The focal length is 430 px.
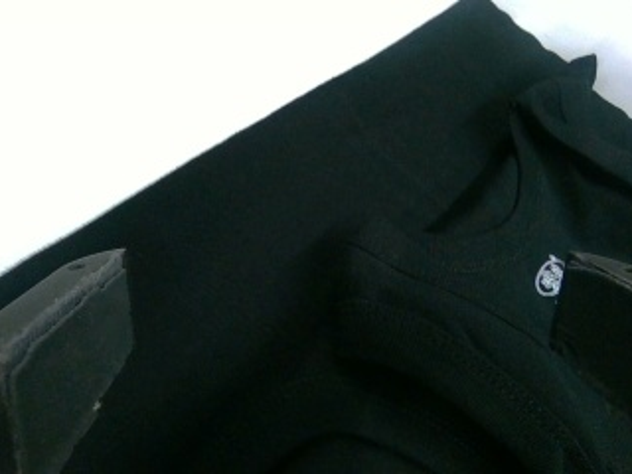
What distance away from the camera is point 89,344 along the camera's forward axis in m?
0.071

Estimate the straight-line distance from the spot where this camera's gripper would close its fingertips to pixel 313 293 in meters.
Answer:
0.049

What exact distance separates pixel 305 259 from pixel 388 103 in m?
0.108

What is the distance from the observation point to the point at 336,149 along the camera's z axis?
7.86 inches

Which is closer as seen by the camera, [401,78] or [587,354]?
[587,354]

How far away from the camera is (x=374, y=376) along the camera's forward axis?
0.492 ft

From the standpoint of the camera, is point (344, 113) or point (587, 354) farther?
point (344, 113)

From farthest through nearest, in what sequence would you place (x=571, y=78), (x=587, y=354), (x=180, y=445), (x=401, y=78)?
1. (x=571, y=78)
2. (x=401, y=78)
3. (x=180, y=445)
4. (x=587, y=354)

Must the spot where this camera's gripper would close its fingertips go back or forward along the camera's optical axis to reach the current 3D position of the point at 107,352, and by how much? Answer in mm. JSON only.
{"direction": "back", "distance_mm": 37}

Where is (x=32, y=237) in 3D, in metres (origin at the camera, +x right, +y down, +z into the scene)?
(-0.097, 0.000, 0.144)

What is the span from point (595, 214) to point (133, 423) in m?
0.238

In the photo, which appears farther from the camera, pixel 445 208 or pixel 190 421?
pixel 445 208

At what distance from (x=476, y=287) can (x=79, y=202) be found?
0.161m

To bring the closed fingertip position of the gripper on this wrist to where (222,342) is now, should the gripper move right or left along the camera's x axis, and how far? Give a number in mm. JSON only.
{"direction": "left", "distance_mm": 38}

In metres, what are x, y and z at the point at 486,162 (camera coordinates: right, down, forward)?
(0.089, -0.039, 0.227)

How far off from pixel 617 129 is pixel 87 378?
0.324 m

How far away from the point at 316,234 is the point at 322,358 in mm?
50

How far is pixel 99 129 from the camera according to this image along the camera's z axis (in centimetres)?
17.3

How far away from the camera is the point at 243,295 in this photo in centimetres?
15.2

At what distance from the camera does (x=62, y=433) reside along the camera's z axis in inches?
2.54

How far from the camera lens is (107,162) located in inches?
6.55

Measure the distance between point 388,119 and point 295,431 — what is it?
0.155 m

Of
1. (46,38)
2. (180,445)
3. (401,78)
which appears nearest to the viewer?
(180,445)

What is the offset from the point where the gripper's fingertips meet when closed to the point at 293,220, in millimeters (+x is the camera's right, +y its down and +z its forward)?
(-16, -14, 60)

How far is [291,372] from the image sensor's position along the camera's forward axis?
14.4cm

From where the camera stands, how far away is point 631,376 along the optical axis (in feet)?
0.244

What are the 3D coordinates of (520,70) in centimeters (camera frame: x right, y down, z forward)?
(13.2, -10.8, 27.8)
